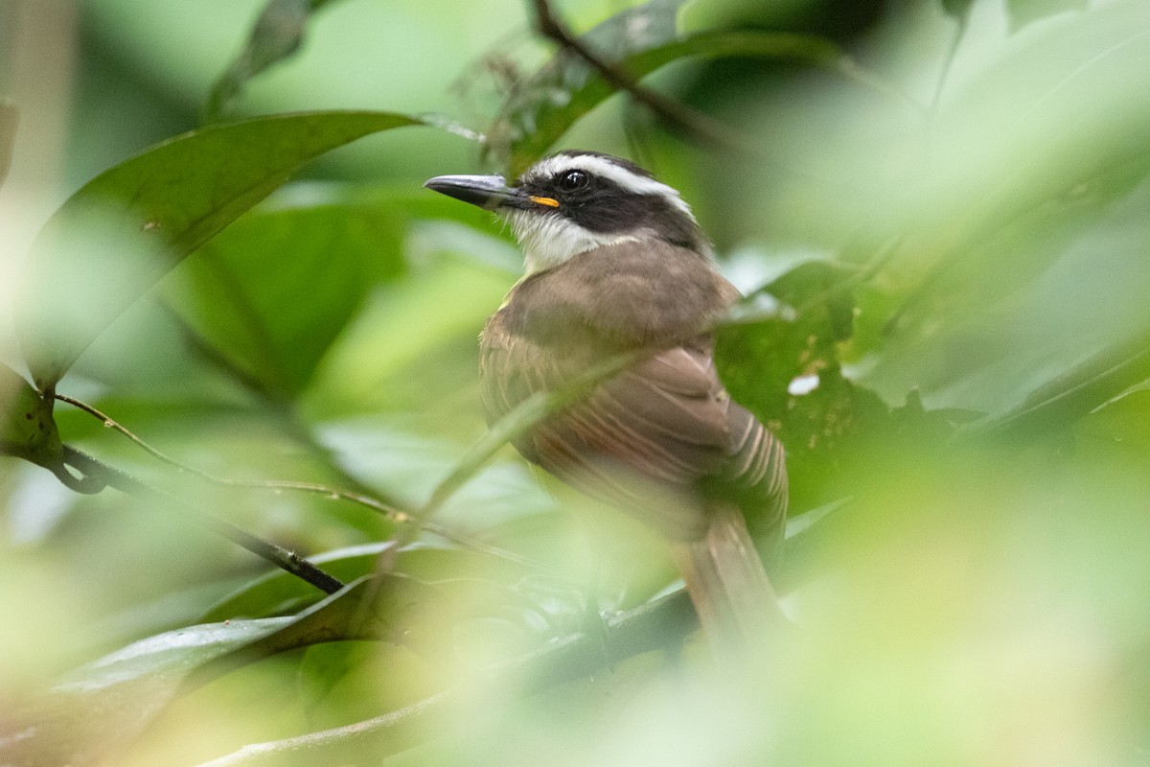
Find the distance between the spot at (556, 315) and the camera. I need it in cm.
48.8

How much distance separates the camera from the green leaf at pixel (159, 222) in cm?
39.2

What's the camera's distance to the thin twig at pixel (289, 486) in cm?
41.5

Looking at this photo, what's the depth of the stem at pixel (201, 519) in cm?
36.2

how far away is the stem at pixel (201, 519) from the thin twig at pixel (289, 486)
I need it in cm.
5.3

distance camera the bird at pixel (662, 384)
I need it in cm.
44.4

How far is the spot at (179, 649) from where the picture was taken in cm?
38.1

